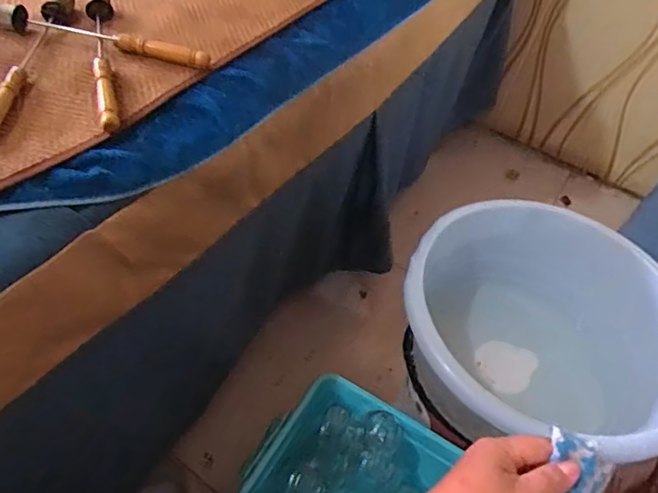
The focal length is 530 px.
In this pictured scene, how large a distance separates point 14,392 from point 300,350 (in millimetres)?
617

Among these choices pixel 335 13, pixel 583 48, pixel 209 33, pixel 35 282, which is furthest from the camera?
pixel 583 48

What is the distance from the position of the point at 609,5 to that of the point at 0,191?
1255mm

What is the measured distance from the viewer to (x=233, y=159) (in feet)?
1.751

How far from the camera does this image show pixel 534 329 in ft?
2.661

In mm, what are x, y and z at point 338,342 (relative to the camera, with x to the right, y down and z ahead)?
(16, 186, 1055)

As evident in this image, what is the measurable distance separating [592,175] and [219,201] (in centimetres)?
119.0

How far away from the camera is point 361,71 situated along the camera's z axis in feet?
2.244

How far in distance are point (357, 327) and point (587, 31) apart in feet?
2.802

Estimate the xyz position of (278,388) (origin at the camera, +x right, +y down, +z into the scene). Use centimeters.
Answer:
(-9.6, 26.3, 100.7)

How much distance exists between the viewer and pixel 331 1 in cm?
65.3

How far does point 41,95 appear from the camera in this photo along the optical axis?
483 millimetres

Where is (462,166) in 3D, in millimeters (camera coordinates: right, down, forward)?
(337, -205, 1367)

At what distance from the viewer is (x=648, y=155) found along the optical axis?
1.317 m

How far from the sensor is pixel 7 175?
0.406 meters

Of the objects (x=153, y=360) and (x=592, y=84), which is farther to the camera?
(x=592, y=84)

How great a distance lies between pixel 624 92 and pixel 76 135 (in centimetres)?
124.8

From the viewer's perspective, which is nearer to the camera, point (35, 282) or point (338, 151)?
point (35, 282)

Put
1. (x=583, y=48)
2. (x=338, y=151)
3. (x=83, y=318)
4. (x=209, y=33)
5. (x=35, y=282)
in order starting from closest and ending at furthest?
(x=35, y=282)
(x=83, y=318)
(x=209, y=33)
(x=338, y=151)
(x=583, y=48)

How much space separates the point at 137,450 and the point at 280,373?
1.068 feet

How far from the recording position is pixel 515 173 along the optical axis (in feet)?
4.466

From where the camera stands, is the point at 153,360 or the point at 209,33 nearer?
the point at 209,33

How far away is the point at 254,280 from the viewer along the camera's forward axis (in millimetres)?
794
